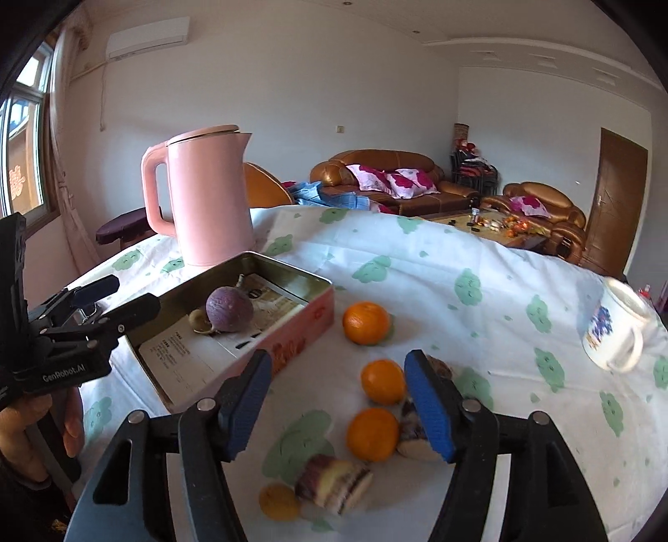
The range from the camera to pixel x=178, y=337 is 24.9 cm.
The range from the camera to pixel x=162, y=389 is 18.9 cm.
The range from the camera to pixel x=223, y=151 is 30.9 cm.
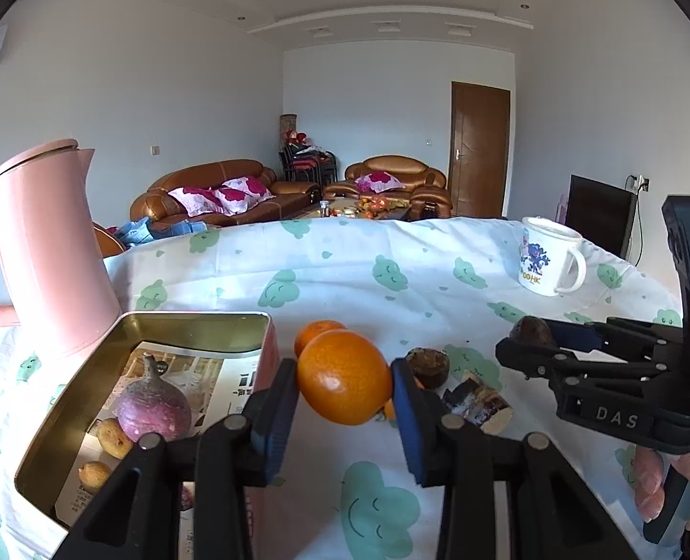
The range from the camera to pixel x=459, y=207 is 403.8 cm.
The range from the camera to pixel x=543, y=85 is 222.1 cm.
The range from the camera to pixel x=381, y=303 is 32.6 cm.
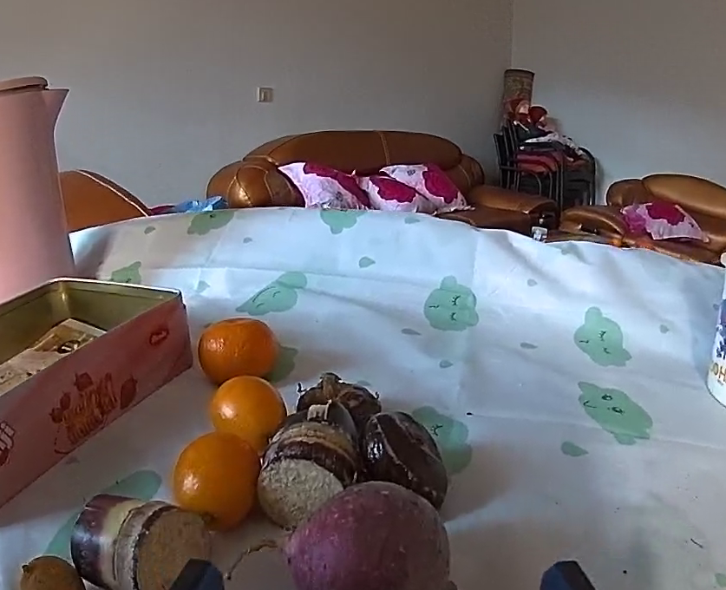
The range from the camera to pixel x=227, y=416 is 23.3 cm.
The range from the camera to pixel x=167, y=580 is 14.8 cm.
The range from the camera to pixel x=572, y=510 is 20.0 cm.
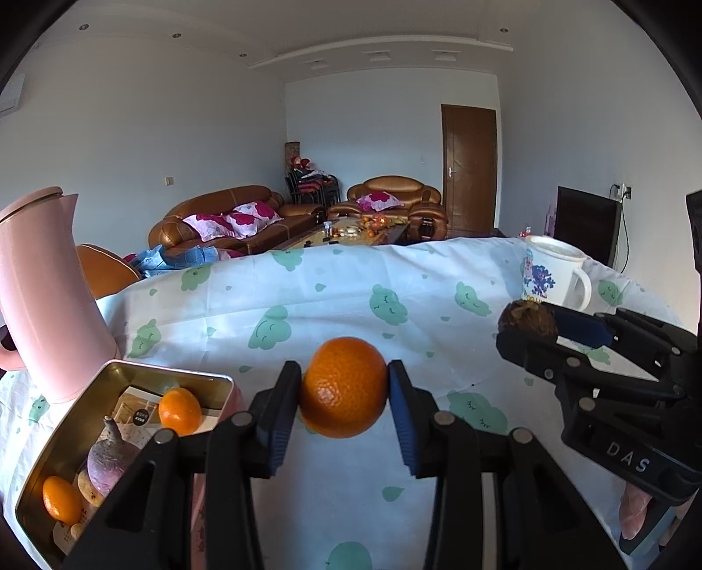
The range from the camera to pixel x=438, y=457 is 6.4 cm.
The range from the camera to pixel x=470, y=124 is 313.0 cm.
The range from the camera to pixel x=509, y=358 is 12.0 cm.
